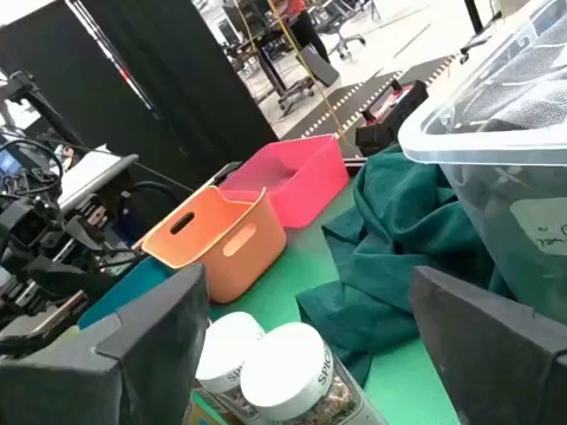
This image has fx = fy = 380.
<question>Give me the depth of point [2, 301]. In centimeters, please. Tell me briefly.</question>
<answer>In camera coordinates, point [2, 301] has a depth of 47.4 centimeters.</answer>
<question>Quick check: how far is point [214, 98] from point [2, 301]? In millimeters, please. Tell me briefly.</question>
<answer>The real-world distance between point [214, 98] and point [2, 301] is approximately 1267 millimeters.</answer>
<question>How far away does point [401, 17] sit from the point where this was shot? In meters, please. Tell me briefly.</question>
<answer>Point [401, 17] has a depth from the camera of 3.659 meters.</answer>
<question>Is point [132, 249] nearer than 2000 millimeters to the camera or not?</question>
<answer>yep</answer>
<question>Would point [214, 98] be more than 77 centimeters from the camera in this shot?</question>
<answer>yep</answer>
